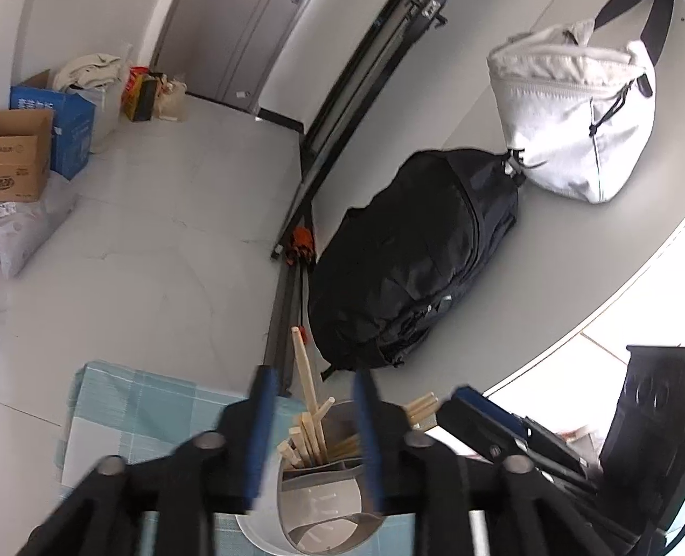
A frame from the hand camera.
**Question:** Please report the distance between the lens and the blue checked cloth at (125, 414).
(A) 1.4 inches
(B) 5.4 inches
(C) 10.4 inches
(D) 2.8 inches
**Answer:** C

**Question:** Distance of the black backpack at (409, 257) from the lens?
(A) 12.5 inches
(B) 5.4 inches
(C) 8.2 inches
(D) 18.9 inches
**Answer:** D

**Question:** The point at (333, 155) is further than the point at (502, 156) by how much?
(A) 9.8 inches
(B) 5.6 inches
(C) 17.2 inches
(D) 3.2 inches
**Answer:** C

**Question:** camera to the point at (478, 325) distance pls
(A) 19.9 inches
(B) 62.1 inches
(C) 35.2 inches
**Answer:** A

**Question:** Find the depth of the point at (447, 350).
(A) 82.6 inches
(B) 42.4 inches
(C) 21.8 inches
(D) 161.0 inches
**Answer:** C

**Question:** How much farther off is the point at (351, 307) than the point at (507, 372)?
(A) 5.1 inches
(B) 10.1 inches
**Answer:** A

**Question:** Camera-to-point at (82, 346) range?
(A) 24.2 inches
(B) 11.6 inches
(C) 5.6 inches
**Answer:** A

